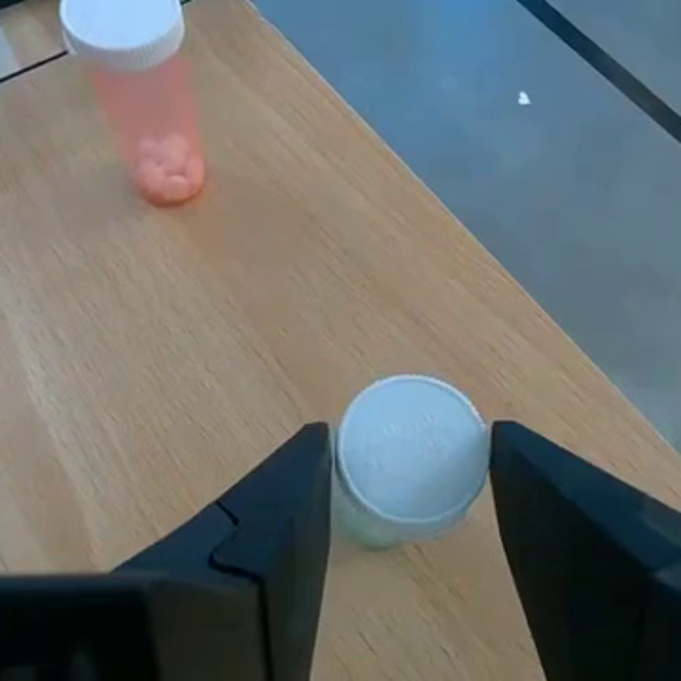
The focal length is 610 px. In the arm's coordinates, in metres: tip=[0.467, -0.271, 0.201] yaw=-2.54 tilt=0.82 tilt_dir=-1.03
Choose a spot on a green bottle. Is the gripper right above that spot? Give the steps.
Green bottle: pixel (409, 451)
Where the gripper would land: (422, 446)
Error right in the picture ≈ -0.004 m
Error up in the picture ≈ -0.004 m
Picture right, in the arm's axes = (cos(yaw), sin(yaw)) = (cos(-2.54), sin(-2.54)) = (-0.824, -0.566)
Picture up, in the arm's axes = (-sin(yaw), cos(yaw)) = (0.566, -0.824)
Move = error right × picture right + error up × picture up = -0.004 × (-0.824, -0.566) + (-0.004) × (0.566, -0.824) = (0.001, 0.006) m
New position = tip + move = (0.467, -0.271) + (0.001, 0.006) = (0.468, -0.265) m
Length of the move = √(0.001² + 0.006²) = 0.006 m
Lined up (within 0.02 m)? 0.006 < 0.02, so yes
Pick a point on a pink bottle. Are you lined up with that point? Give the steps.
Pink bottle: pixel (148, 104)
Where the gripper would land: (422, 446)
Error right in the picture ≈ -0.064 m
Error up in the picture ≈ 0.089 m
Picture right, in the arm's axes = (cos(yaw), sin(yaw)) = (cos(-2.54), sin(-2.54)) = (-0.824, -0.566)
Picture up, in the arm's axes = (-sin(yaw), cos(yaw)) = (0.566, -0.824)
Move = error right × picture right + error up × picture up = -0.064 × (-0.824, -0.566) + 0.089 × (0.566, -0.824) = (0.103, -0.037) m
New position = tip + move = (0.467, -0.271) + (0.103, -0.037) = (0.570, -0.308) m
Length of the move = √(0.103² + (-0.037)²) = 0.109 m
Lined up (within 0.02 m)? 0.109 ≥ 0.02, so no
